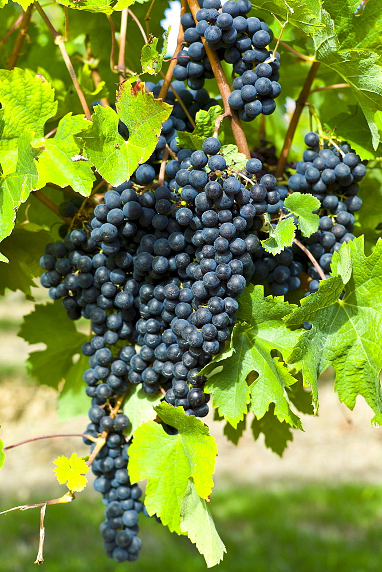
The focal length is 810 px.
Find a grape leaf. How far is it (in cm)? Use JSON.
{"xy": [254, 360], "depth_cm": 55.7}
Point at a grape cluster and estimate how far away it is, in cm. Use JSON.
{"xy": [332, 213], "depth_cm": 60.6}
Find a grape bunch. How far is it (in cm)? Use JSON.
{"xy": [157, 291], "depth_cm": 56.3}
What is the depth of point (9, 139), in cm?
57.0
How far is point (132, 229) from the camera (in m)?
0.559
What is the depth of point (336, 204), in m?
0.599
